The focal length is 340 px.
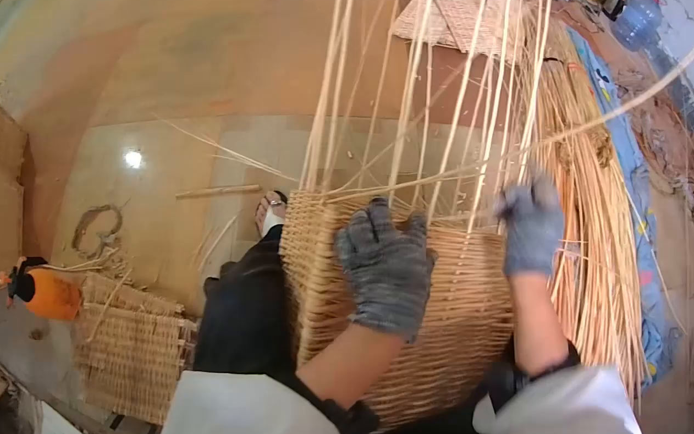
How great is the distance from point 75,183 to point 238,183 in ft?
1.824

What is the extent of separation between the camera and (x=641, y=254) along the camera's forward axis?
0.770 meters

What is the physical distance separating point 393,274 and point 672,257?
4.267 ft

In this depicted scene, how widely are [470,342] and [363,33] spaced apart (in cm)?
60.5

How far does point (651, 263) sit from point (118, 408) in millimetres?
1567

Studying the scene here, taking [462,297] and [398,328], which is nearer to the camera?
[398,328]

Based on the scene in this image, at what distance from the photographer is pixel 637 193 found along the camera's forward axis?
2.831ft

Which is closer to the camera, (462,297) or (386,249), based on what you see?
(386,249)

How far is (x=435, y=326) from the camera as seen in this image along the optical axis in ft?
1.328

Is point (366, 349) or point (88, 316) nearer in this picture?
point (366, 349)

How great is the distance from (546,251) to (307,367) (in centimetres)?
25.7

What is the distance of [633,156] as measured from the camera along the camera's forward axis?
89.8 cm

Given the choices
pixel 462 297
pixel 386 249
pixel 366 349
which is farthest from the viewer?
pixel 462 297

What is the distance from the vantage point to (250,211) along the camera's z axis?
0.844 meters

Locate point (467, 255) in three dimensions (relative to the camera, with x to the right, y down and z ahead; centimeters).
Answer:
(14.8, 4.8, 39.9)

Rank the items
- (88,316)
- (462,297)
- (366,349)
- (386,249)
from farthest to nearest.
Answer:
(88,316), (462,297), (386,249), (366,349)

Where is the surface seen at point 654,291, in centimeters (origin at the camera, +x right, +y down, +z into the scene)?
(97.3, 24.1, 72.3)

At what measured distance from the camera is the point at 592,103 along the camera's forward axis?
96.5 cm

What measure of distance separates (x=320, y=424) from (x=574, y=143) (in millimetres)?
1039

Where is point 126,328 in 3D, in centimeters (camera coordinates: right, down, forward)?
(-53.2, 26.5, 65.3)

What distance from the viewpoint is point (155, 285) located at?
75.4 cm

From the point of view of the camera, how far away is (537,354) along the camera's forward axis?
0.283 m

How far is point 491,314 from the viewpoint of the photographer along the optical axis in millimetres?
431
